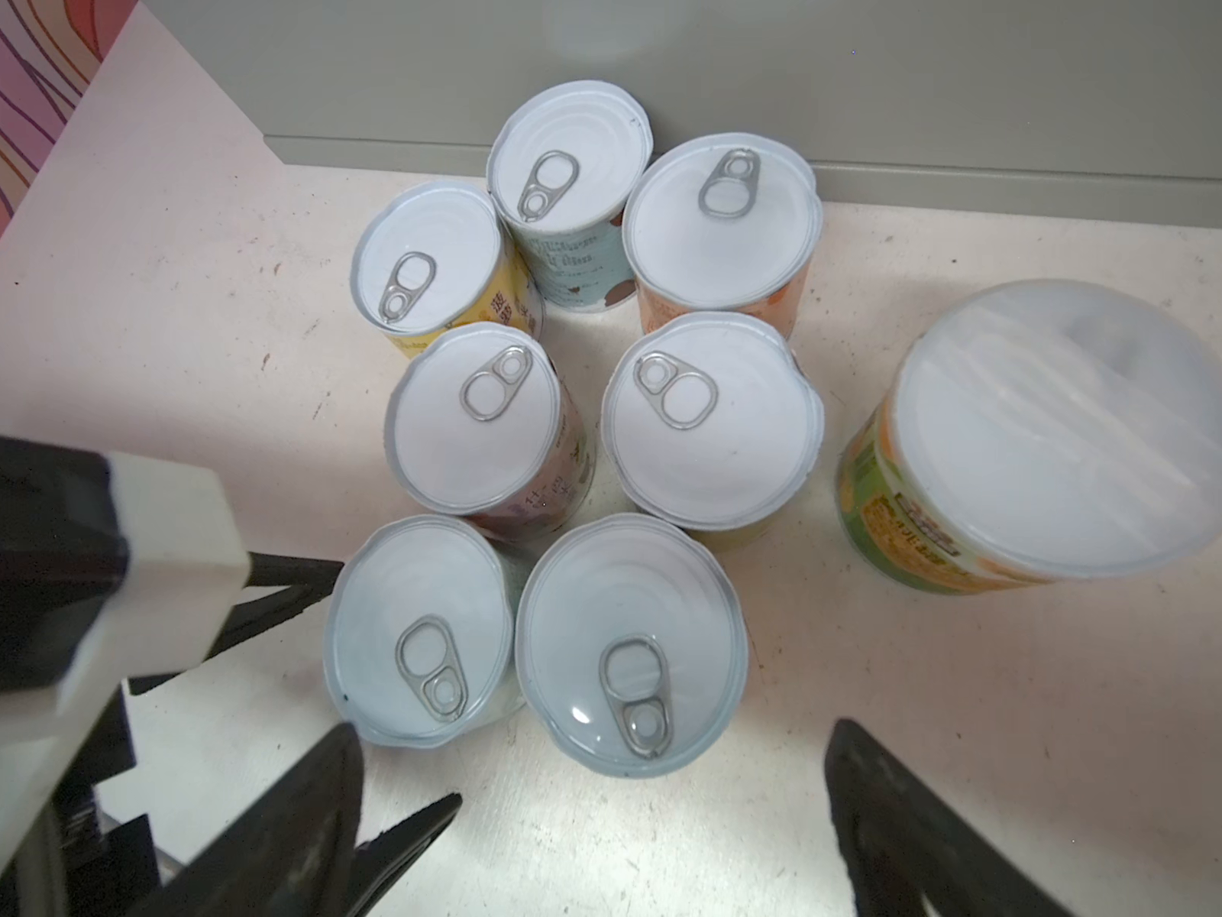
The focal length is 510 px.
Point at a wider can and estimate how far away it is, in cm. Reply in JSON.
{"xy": [440, 272], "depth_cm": 22.6}
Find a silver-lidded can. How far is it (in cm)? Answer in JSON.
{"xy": [490, 456], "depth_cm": 19.6}
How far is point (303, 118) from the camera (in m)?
0.319
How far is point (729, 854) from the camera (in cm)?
19.4
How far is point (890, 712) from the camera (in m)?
0.194
